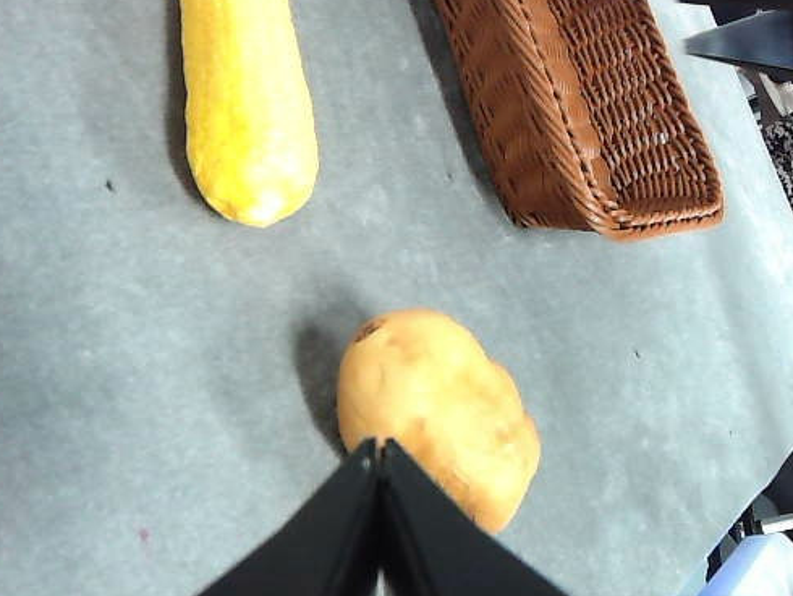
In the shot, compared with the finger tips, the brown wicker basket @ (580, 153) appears higher.
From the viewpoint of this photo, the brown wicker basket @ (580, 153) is 33 centimeters away.
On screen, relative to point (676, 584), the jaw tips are higher.
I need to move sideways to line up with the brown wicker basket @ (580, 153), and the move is 9 centimeters to the right.
